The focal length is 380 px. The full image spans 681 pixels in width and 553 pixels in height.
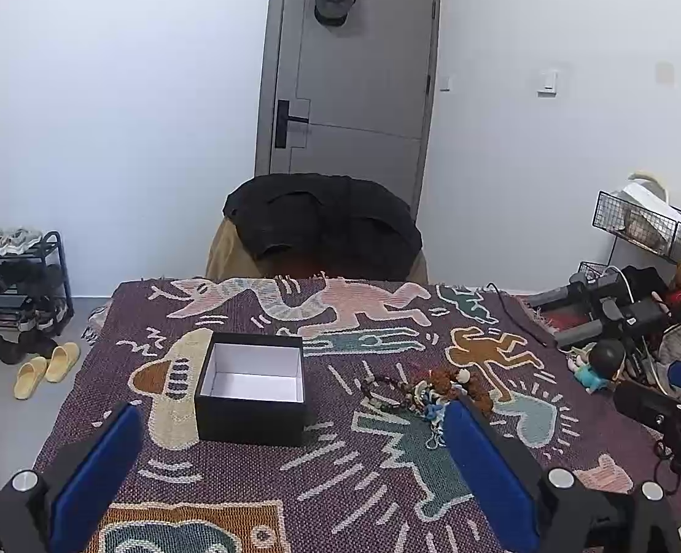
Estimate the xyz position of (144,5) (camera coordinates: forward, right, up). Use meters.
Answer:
(1.248, -0.859, 1.298)

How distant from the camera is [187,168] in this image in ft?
5.407

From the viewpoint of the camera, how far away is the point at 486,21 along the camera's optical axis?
51.48 inches

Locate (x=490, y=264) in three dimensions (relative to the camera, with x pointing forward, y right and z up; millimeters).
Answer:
(1469, 619, 54)

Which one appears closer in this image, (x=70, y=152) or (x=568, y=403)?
(x=568, y=403)

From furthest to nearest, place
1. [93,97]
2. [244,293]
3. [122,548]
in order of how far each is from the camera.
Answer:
[93,97] → [244,293] → [122,548]

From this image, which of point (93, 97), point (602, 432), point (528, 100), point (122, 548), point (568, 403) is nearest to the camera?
point (122, 548)

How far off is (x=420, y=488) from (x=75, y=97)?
1976 mm

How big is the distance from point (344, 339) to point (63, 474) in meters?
0.493

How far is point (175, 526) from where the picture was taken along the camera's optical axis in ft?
0.758

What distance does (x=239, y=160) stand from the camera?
5.601 ft

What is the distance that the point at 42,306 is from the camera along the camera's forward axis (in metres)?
1.450

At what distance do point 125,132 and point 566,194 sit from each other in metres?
1.840

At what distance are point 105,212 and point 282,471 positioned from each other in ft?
5.794

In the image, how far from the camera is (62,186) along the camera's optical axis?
4.808 ft

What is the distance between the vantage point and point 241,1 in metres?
1.381

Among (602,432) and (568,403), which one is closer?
(602,432)

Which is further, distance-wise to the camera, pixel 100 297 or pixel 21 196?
pixel 100 297

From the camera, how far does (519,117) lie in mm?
1233

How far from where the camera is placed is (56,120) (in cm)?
132.8

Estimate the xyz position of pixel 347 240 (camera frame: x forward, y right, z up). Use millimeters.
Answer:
(878, 18, 83)

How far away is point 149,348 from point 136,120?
1493 mm

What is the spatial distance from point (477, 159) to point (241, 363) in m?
1.443
